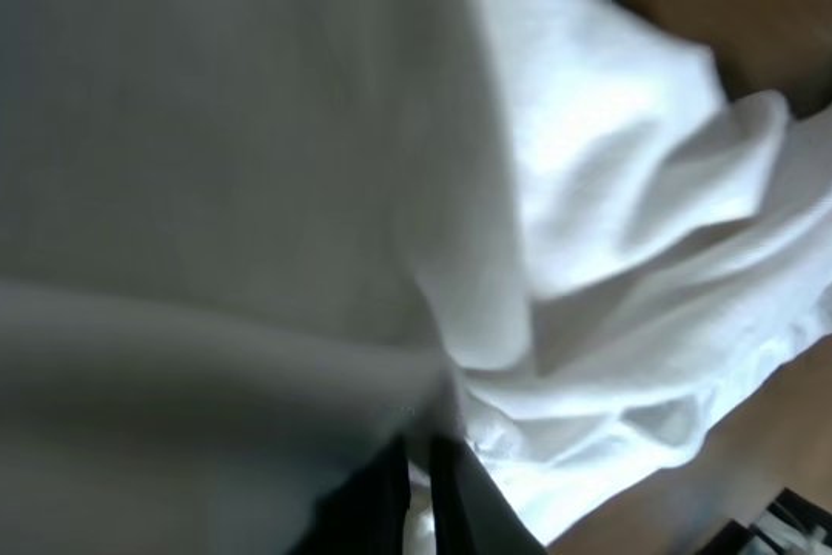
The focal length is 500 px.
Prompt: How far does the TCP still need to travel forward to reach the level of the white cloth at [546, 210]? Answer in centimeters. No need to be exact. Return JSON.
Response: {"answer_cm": 3}

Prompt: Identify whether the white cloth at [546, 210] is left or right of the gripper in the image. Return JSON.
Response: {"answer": "right"}

